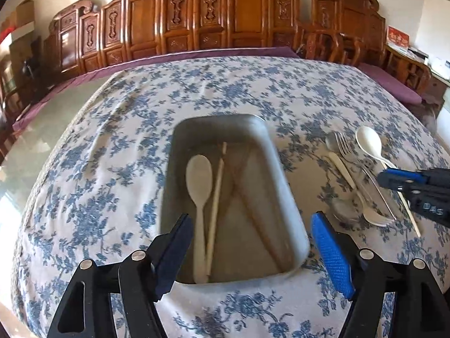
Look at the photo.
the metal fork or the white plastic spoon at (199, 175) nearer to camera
Depth-wise, of the metal fork and the white plastic spoon at (199, 175), the nearer is the white plastic spoon.
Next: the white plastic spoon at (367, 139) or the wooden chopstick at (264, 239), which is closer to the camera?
Measured from the camera, the closer of the white plastic spoon at (367, 139) and the wooden chopstick at (264, 239) is the wooden chopstick.
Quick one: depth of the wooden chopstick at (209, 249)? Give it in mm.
Looking through the camera, the wooden chopstick at (209, 249) is about 191 millimeters away.
